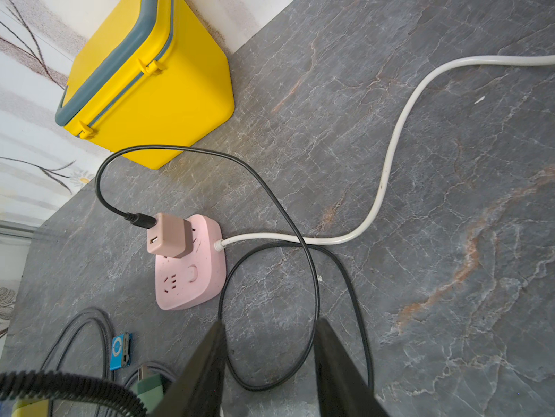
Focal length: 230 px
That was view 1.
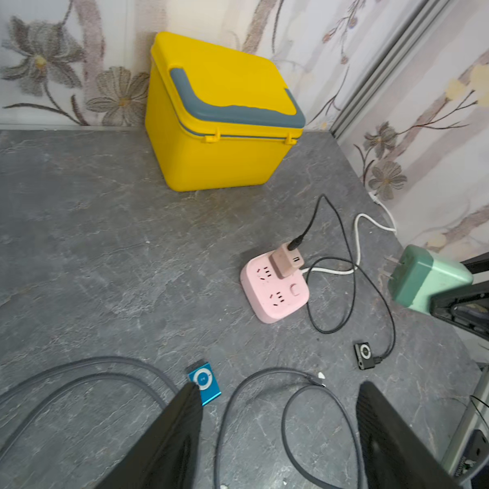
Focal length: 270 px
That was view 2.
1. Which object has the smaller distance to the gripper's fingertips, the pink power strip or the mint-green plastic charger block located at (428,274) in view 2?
The mint-green plastic charger block.
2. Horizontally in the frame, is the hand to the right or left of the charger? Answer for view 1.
Right.
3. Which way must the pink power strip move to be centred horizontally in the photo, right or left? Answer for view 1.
Right.
